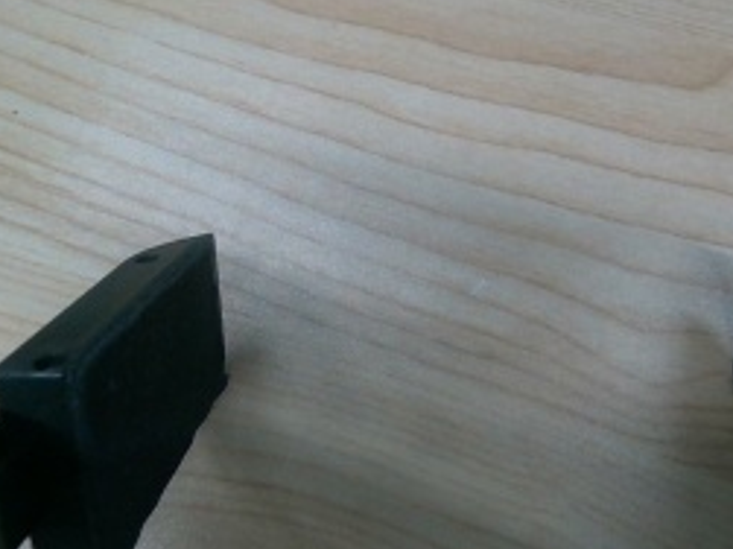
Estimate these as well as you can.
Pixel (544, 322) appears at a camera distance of 4.0 in.
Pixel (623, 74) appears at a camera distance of 4.8 in.
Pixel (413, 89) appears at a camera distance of 4.9 in.
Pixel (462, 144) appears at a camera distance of 4.7 in.
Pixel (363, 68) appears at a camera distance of 5.0 in.
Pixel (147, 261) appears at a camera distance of 3.3 in.
